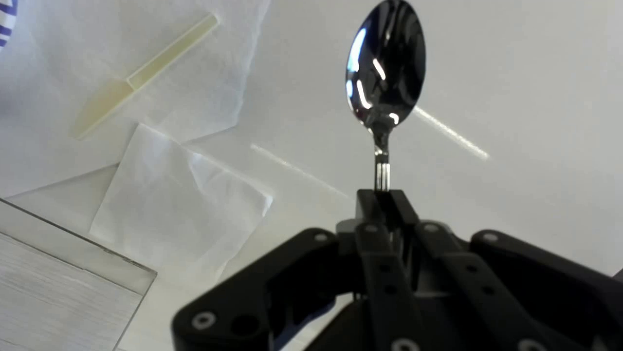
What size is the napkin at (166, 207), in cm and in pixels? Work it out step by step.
Real size ≈ 12.2 cm
Edge pixels: (113, 178), (240, 248)
Size in the image = sqrt((240 - 113)^2 + (248 - 178)^2) = 145 px
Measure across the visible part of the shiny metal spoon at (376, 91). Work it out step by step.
Real size ≈ 3.3 cm
Edge pixels: (346, 85), (416, 100)
Size in the image = sqrt((416 - 346)^2 + (100 - 85)^2) = 72 px
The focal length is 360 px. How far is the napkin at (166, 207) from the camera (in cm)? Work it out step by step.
Distance = focal length * real size / size in the image = 360 * 12.2 / 145 = 30.3 cm
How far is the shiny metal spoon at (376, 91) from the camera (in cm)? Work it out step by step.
Distance = focal length * real size / size in the image = 360 * 3.3 / 72 = 16.5 cm
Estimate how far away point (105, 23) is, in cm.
25.3
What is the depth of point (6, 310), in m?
0.337
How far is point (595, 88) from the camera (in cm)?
27.9
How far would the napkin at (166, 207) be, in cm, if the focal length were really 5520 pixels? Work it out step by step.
Distance = focal length * real size / size in the image = 5520 * 12.2 / 145 = 464.4 cm
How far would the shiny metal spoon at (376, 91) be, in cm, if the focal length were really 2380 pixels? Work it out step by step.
Distance = focal length * real size / size in the image = 2380 * 3.3 / 72 = 109.1 cm
